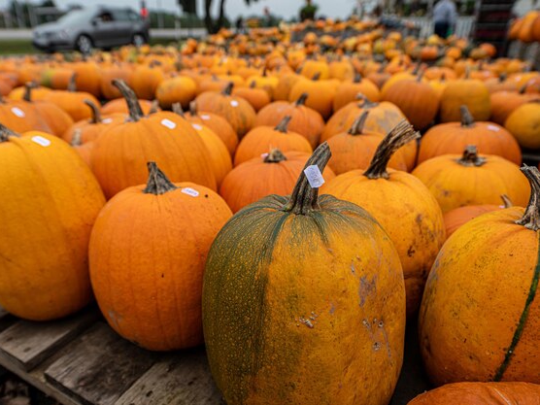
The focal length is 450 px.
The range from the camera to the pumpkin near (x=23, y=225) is 751 mm.
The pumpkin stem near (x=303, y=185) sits 595 mm from the camera.
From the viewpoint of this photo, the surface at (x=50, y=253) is 773 mm away.
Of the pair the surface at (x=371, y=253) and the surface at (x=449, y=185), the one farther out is the surface at (x=449, y=185).
